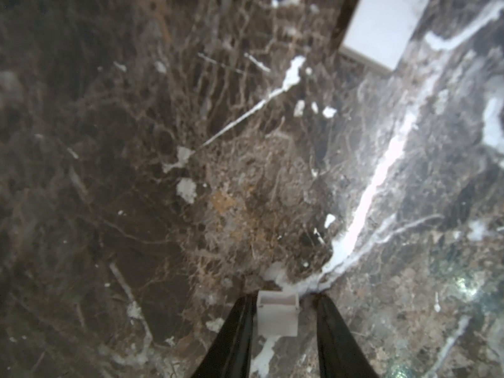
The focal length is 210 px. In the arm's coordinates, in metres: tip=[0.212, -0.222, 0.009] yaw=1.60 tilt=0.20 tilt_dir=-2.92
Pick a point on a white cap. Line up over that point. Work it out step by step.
White cap: pixel (277, 314)
Going straight down, the gripper lands at: (283, 309)
Offset right in the image ≈ -0.002 m
Offset up in the image ≈ -0.004 m
Image right, in the arm's axes = (cos(yaw), sin(yaw)) = (cos(1.60), sin(1.60)) = (-0.029, 1.000)
Image up, in the arm's axes = (-sin(yaw), cos(yaw)) = (-1.000, -0.029)
Move = offset right * image right + offset up * image up = -0.002 * (-0.029, 1.000) + (-0.004) * (-1.000, -0.029) = (0.004, -0.002) m
Target = tip + move = (0.212, -0.222) + (0.004, -0.002) = (0.216, -0.224) m
Distance to move = sqrt(0.004^2 + (-0.002)^2) = 0.004 m
Lined up before moving (within 0.02 m)? 0.004 < 0.02, so yes
